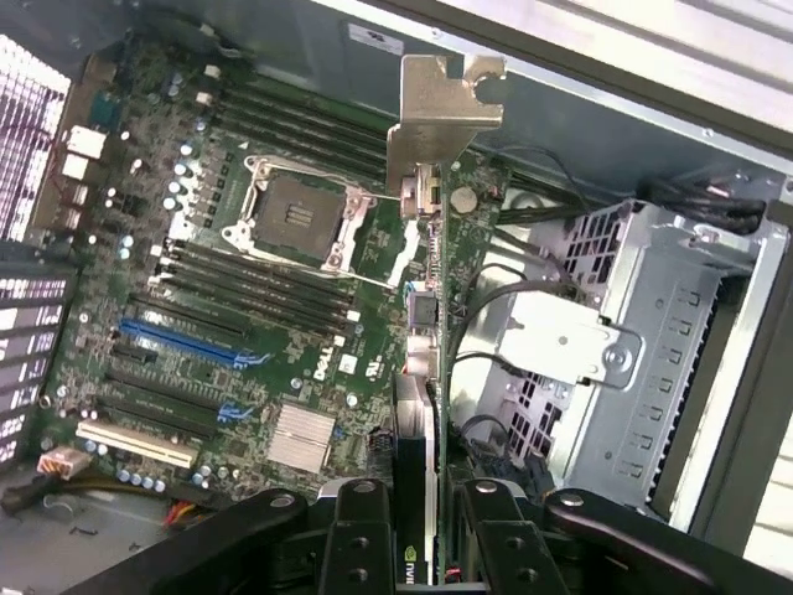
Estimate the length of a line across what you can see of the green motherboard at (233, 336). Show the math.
Real size ≈ 30.9 cm
Endpoints: (208, 487), (276, 81)
Size in pixels = √((276 - 208)² + (487 - 81)²) = 412 px
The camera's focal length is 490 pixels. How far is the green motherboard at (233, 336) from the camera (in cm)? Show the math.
Depth = focal length · real size / size in pixels = 490 · 30.9 / 412 = 36.8 cm
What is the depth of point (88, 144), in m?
0.33
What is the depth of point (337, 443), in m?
0.37
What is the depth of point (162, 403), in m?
0.37
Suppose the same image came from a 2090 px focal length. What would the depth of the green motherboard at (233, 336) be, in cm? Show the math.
Depth = focal length · real size / size in pixels = 2090 · 30.9 / 412 = 156.8 cm
